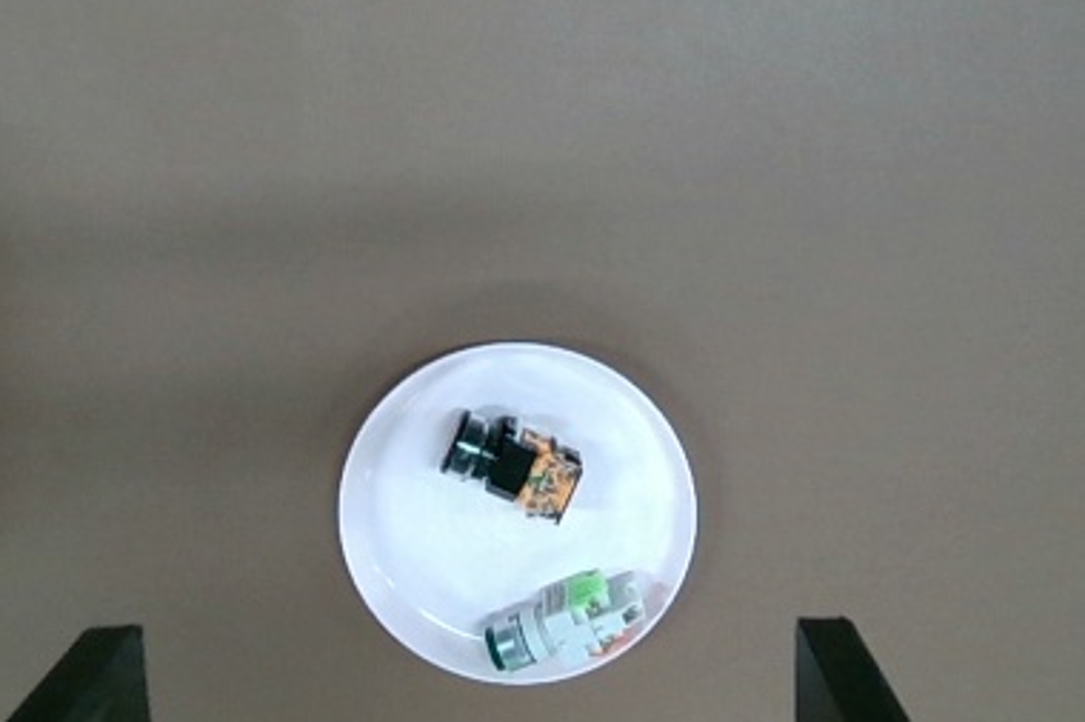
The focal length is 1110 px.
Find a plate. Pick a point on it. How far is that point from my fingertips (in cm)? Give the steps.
Where the fingertips would meet: pixel (470, 643), depth ≈ 16.4 cm
Plate: pixel (426, 537), depth ≈ 58.6 cm
Ahead = object depth - fingertip depth = 58.6 - 16.4 = 42.2 cm
Right of the fingertips ≈ -5.1 cm
Down from the fingertips ≈ 9.8 cm
Straight-line distance = √(ahead² + right² + down²) = √(42.2² + (-5.1)² + 9.8²) = 43.6 cm
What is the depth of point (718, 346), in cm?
57.2
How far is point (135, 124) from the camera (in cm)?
55.8
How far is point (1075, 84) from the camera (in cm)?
55.2
